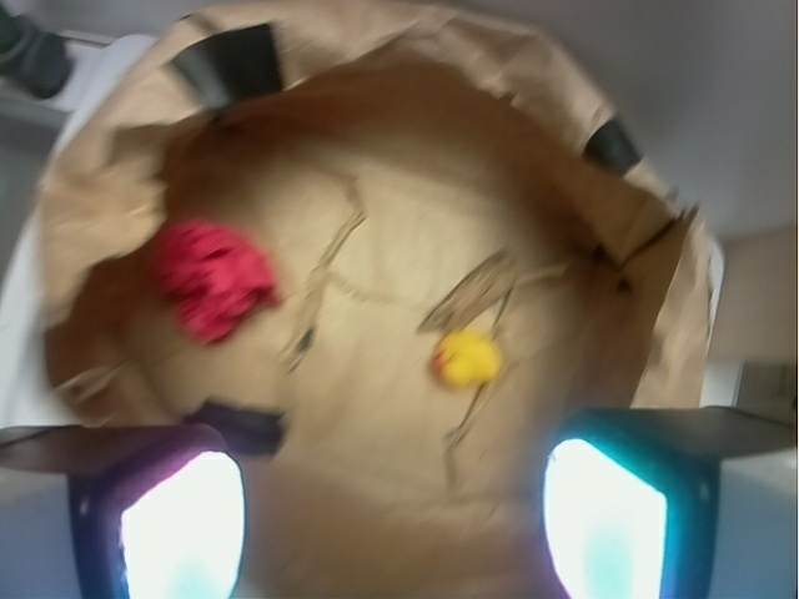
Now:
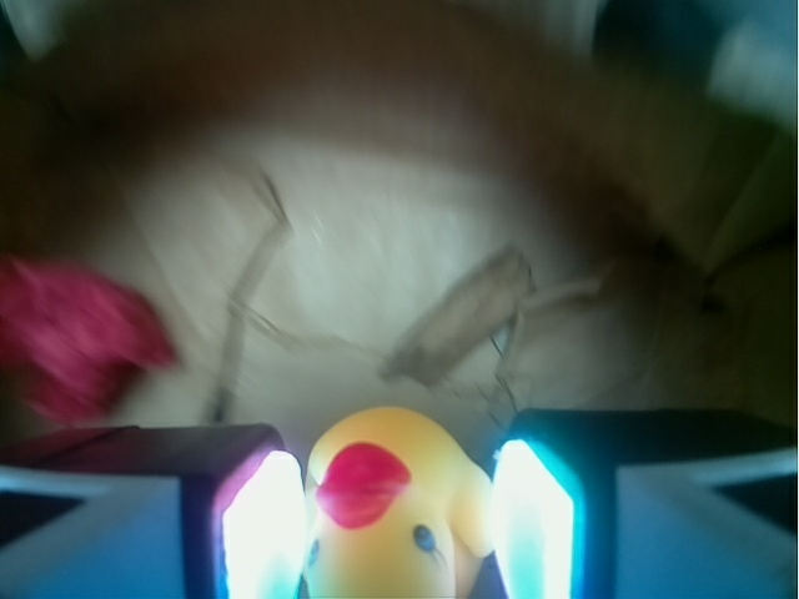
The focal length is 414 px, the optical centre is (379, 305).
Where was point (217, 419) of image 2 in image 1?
[303, 344]
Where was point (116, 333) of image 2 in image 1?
[268, 272]
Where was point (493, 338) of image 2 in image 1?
[494, 305]
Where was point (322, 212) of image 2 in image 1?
[389, 211]
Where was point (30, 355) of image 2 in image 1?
[204, 280]
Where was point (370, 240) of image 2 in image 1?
[419, 233]
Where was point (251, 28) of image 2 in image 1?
[373, 89]
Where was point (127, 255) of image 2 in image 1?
[245, 224]
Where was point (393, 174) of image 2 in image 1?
[439, 192]
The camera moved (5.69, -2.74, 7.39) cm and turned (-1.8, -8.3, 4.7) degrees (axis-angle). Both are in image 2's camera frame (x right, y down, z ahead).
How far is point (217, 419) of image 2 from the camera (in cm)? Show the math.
In image 1: (303, 344)
Lens distortion: small
With the camera's turn undone = (303, 344) rotated by (1.8, 8.3, -4.7) degrees = (367, 334)
Shift in x = 367 − 217 = 150 px
Pixels from centre = 367 − 379 = -12 px
Depth = (focal length × move right − pixels from centre × move ahead) ÷ shift = (414 × 5.69 − (-12) × 7.39) ÷ 150 = (2355.66 − (-88.68)) ÷ 150 = 2444.34 ÷ 150 = 16.3 cm
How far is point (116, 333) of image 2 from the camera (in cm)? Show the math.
In image 1: (268, 272)
Lens distortion: too large to triangulate
Estimated depth ≈ 12.5 cm
